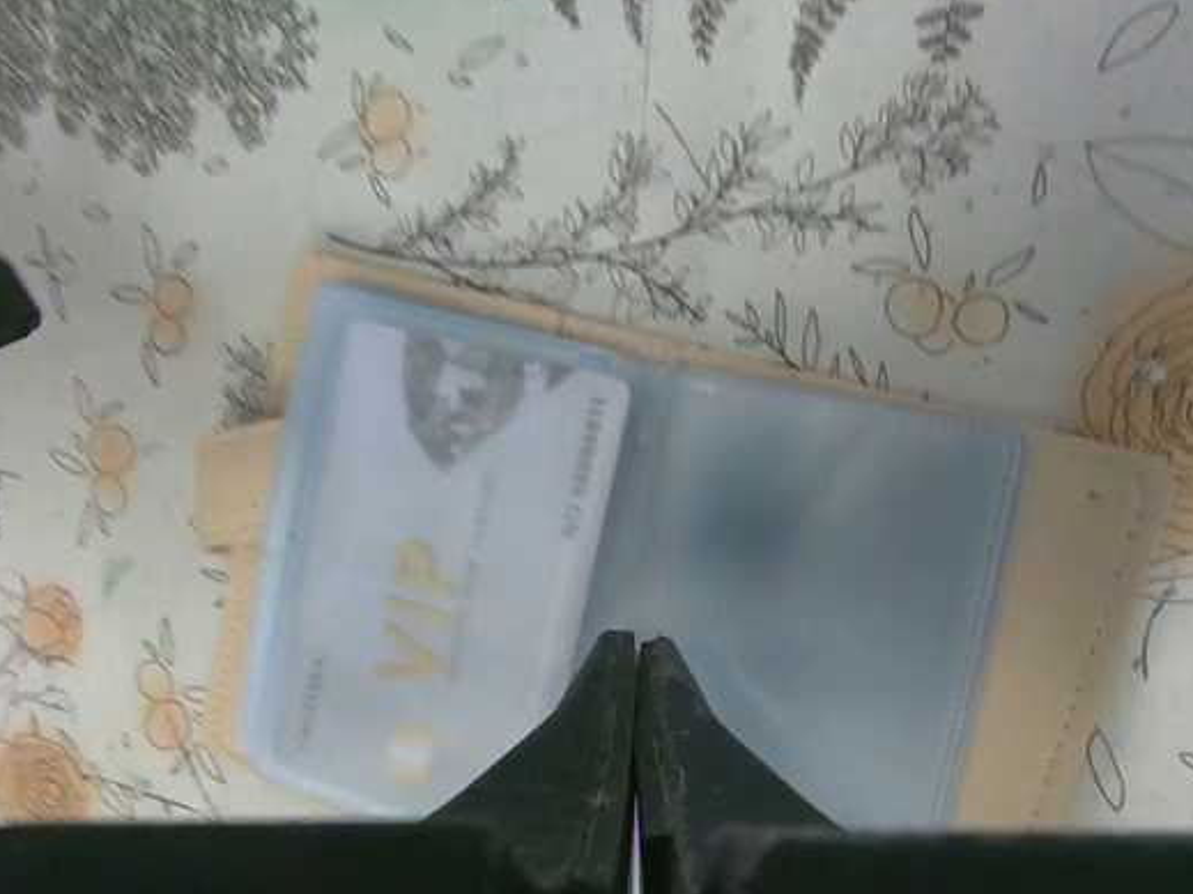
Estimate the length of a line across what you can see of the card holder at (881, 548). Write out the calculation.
Real size ≈ 17.6 cm
Opposite edges: (199, 500), (1097, 716)
Apparent size = √((1097 - 199)² + (716 - 500)²) = 924 px
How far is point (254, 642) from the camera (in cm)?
19.3
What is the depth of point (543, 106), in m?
0.178
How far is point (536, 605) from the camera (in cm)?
17.4
